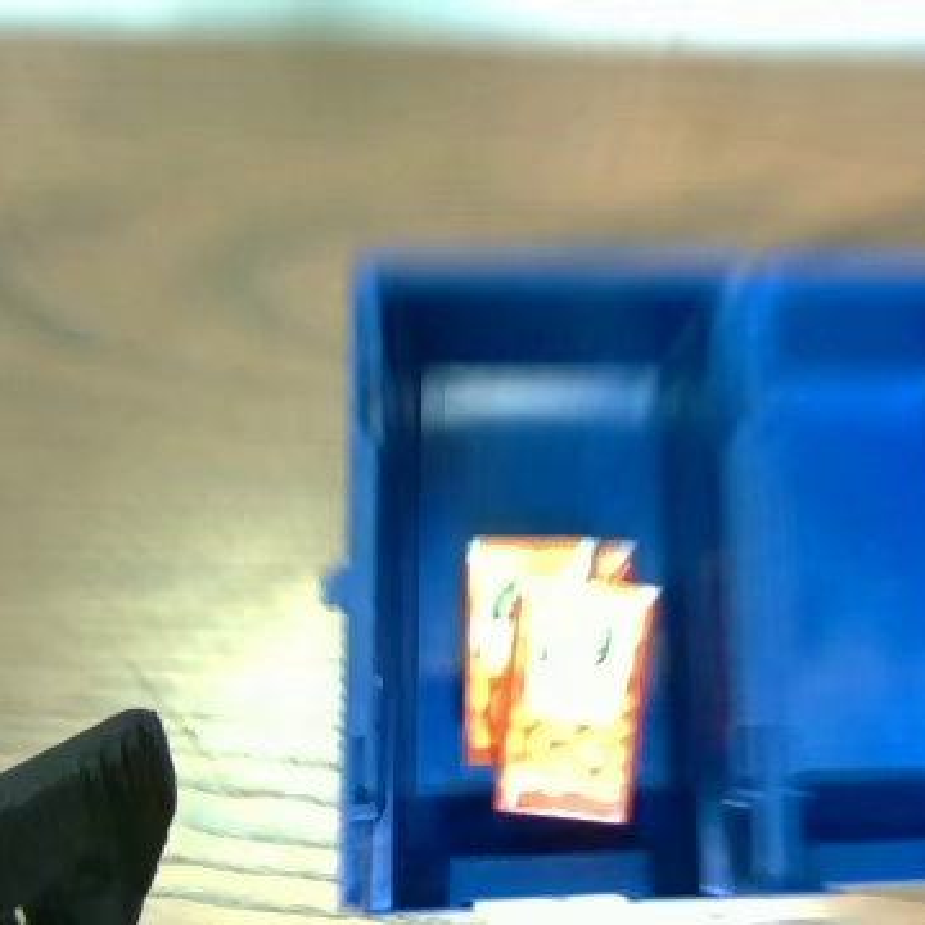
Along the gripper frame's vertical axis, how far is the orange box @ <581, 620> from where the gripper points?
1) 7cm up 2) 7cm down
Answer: 2)
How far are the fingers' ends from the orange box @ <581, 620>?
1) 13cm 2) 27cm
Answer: 1)
